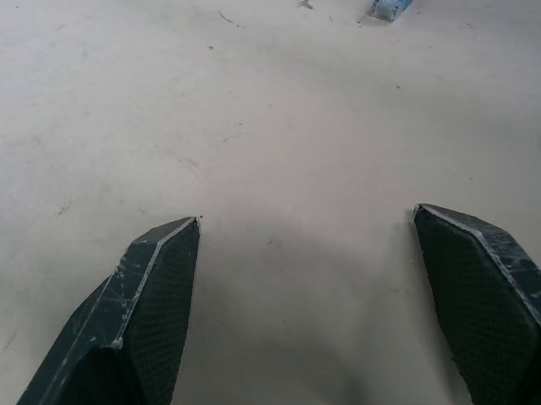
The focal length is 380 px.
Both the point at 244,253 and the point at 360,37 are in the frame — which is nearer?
the point at 244,253

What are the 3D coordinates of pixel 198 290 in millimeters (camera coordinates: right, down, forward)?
(-19, 23, 98)

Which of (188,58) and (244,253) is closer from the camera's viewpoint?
(244,253)

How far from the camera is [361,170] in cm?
11.4

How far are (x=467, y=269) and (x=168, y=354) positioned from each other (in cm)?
6.2

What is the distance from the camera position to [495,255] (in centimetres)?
6.9

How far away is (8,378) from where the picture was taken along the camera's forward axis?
8.8cm

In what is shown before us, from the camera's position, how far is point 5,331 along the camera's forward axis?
9.4cm

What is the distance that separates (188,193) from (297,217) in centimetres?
3.5

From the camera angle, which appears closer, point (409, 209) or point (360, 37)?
point (409, 209)

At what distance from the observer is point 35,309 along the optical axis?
97 mm

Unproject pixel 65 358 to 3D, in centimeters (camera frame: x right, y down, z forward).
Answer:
(-3.1, 2.4, 5.6)

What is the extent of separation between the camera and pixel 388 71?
138mm

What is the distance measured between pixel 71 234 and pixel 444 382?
4.18 inches

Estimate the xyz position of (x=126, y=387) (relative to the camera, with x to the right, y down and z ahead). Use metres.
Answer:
(-0.024, 0.031, 0.061)

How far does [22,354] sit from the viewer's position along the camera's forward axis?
9.1 centimetres

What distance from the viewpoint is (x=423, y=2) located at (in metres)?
0.16

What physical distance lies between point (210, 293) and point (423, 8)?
0.475ft

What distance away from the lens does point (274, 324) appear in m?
0.09

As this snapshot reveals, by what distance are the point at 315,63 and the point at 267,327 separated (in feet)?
0.33

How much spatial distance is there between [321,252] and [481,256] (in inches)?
1.62
